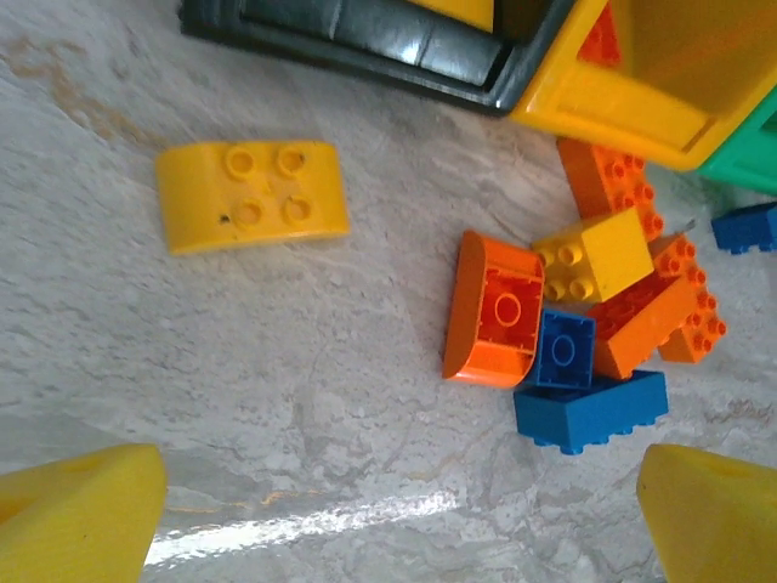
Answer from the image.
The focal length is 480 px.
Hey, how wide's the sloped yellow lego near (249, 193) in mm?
32 mm, roughly.

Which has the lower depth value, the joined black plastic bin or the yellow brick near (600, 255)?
The joined black plastic bin is the nearer one.

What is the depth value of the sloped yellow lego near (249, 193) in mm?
151 mm.

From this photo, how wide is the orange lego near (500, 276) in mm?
36 mm or so.

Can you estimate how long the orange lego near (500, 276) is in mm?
My estimate is 58 mm.

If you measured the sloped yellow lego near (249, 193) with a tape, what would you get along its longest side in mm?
I'd guess 60 mm.

